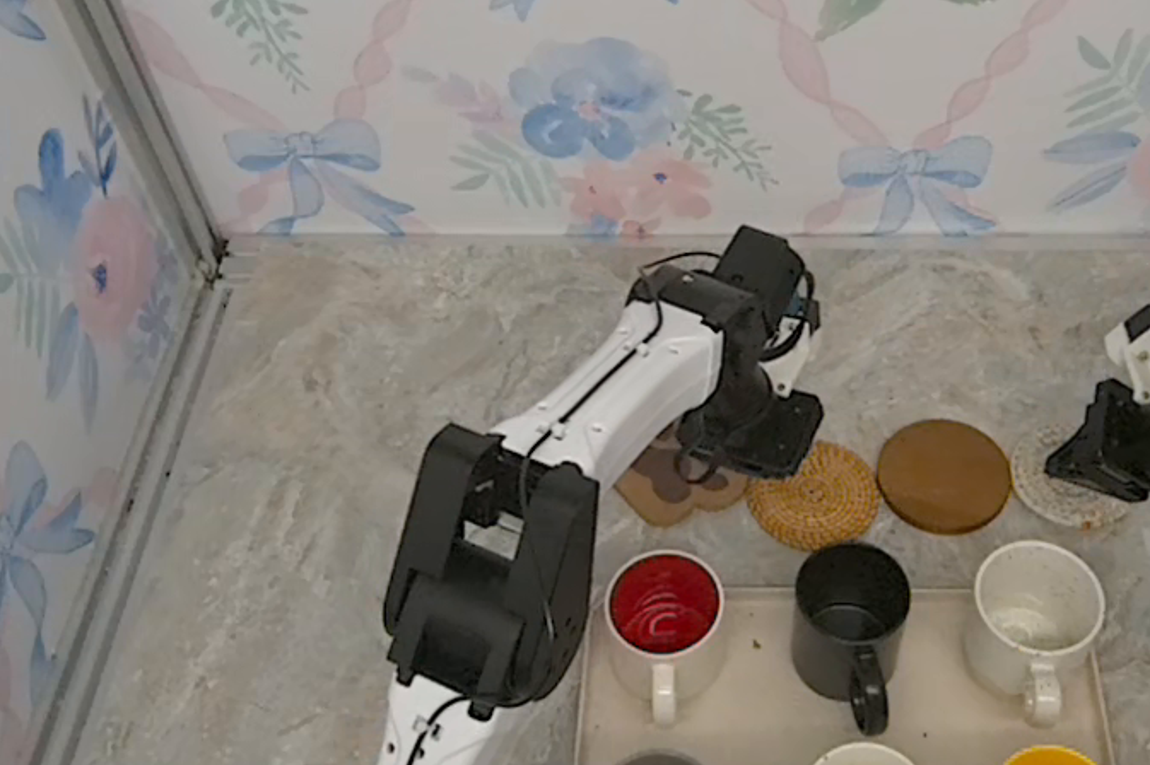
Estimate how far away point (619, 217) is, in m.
1.25
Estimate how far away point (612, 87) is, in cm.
113.1
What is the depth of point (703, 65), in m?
1.11
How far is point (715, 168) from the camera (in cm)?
120.0
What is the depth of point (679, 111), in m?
1.15
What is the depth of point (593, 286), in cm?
120.2
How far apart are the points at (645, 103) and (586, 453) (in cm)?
55.9
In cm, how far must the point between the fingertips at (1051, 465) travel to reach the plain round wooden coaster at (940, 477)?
9.9
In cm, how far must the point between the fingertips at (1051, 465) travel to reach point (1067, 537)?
6.8
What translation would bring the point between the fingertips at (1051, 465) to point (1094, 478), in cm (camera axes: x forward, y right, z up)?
-7.9, 1.2, -0.4
